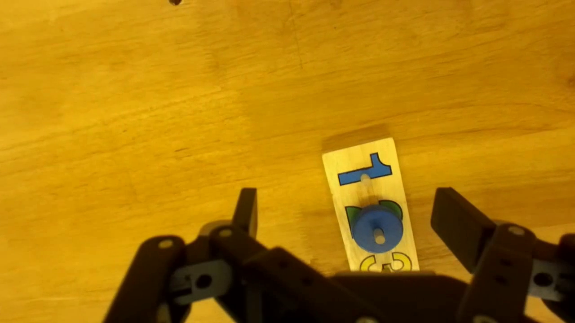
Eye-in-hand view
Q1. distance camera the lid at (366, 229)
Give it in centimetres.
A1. Roughly 24.6 cm from the viewpoint.

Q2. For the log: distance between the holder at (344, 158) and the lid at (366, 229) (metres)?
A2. roughly 0.056 m

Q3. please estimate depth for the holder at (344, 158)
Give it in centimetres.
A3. It's 24.6 cm away.

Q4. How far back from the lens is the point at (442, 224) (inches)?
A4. Around 6.0 in.

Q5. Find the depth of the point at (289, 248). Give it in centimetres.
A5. It's about 27.8 cm away.

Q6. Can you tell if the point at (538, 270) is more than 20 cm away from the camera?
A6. no

